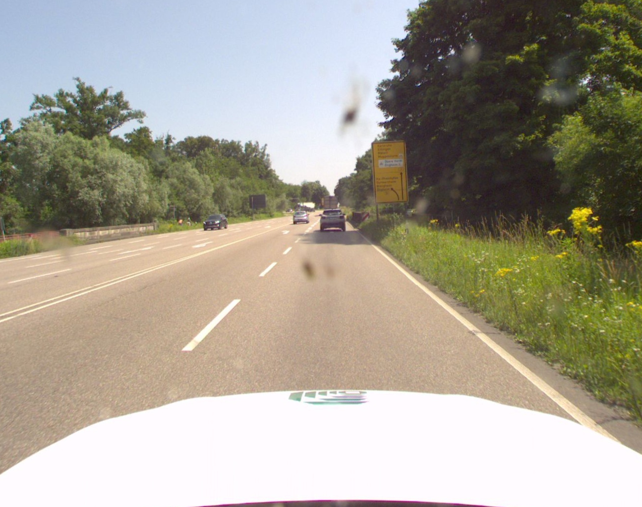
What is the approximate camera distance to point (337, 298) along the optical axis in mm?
8439

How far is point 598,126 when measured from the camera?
14.9 metres

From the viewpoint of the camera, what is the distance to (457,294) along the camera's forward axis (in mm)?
8485

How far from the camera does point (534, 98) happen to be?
2337 centimetres

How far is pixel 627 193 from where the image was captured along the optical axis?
50.7 ft

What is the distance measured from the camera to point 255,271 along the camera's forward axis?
1232 centimetres

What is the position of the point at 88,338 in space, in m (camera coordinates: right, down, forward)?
(-2.89, 1.02, 6.11)

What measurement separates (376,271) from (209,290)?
174 inches

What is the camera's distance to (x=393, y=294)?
878 cm

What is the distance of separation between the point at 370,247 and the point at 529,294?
13110 millimetres

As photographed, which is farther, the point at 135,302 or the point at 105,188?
the point at 105,188

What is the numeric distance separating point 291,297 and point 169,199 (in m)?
74.4

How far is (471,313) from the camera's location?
7152mm

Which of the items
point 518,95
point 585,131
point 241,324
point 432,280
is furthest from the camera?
point 518,95

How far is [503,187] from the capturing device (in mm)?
30306

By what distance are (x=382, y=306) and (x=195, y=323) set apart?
115 inches

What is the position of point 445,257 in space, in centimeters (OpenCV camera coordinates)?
(312, 7, 1204)

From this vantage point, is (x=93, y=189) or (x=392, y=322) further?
(x=93, y=189)

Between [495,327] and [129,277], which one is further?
[129,277]

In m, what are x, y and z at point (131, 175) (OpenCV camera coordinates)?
(-24.85, -10.21, 62.44)

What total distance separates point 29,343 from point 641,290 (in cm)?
774

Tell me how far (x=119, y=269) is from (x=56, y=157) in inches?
1868

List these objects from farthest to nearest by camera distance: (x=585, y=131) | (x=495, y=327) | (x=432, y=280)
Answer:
(x=585, y=131), (x=432, y=280), (x=495, y=327)
